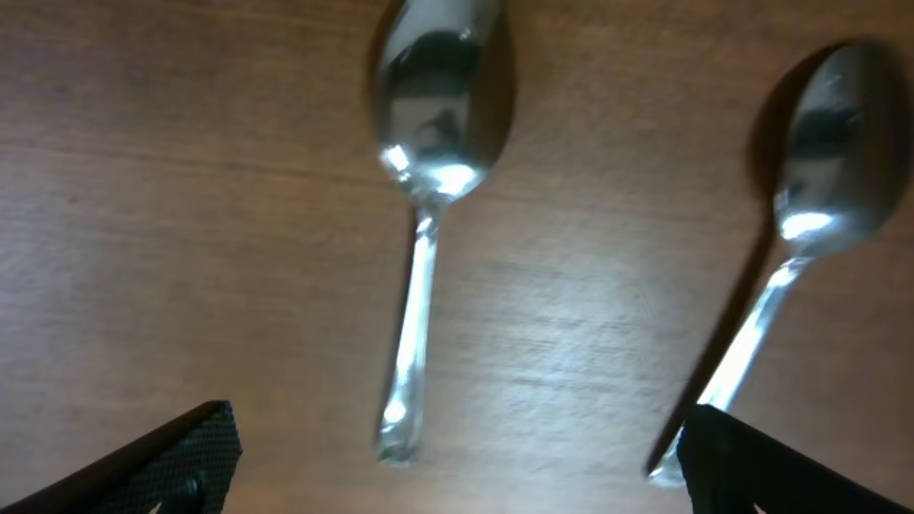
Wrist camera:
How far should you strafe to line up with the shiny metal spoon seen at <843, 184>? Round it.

12 centimetres to the right

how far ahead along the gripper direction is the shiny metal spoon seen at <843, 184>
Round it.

7 centimetres

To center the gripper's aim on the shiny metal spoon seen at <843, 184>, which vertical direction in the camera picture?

up

